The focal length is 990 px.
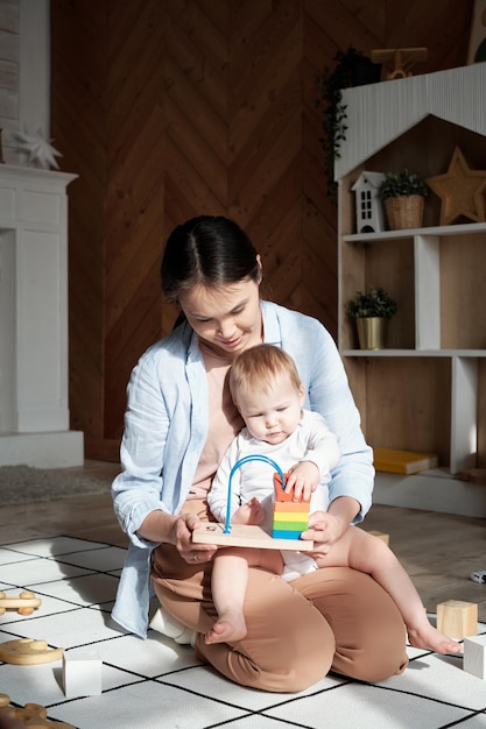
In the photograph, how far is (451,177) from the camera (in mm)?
3736

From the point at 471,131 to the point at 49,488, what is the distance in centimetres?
226

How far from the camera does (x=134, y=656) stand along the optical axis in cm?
202

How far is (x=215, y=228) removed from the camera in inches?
77.2

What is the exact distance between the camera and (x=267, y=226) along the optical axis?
467 centimetres

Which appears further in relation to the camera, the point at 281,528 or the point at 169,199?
the point at 169,199

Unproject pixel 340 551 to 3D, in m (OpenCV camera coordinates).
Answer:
(0.20, 0.37, 1.98)

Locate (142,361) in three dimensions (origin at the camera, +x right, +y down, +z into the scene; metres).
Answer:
(-0.22, -0.01, 2.14)

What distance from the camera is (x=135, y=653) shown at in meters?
2.04

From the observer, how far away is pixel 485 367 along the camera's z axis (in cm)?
379

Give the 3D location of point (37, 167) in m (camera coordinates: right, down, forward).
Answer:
(-1.07, -1.03, 5.15)

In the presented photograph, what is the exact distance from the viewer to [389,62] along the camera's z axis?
13.0ft

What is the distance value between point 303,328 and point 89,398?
12.0 feet

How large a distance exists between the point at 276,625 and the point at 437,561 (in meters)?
1.19

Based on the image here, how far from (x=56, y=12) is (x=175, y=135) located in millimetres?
1200

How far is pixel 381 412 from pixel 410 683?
2345 mm

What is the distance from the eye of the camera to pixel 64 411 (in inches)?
206

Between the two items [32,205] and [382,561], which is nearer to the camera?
[382,561]

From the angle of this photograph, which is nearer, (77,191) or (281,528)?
(281,528)

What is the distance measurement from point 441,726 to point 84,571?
55.3 inches

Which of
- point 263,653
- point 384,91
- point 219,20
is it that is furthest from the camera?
point 219,20

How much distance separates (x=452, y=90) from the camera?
363 cm

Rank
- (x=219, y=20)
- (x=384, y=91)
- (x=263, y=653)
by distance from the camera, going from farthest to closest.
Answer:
(x=219, y=20) → (x=384, y=91) → (x=263, y=653)
